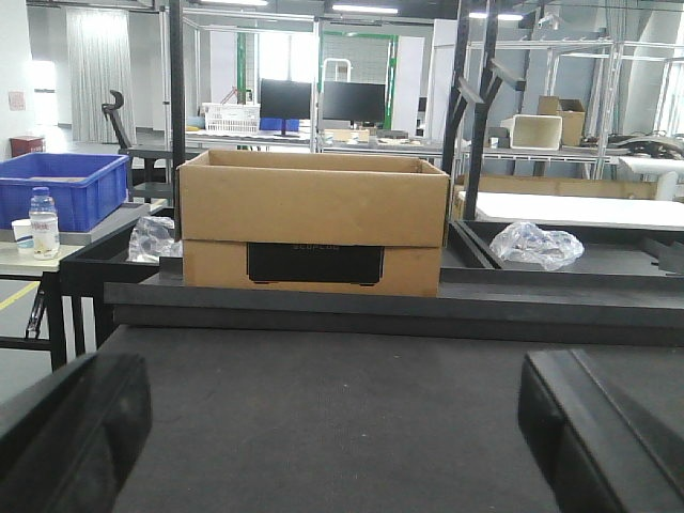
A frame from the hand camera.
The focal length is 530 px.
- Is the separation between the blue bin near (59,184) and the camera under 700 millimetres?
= nope
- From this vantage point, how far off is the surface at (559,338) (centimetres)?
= 96.3
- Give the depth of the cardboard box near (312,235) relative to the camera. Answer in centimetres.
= 89.4
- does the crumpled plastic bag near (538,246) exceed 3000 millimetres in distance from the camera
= nope
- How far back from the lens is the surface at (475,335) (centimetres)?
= 95.2
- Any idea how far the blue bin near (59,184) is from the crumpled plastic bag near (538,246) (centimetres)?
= 140.1
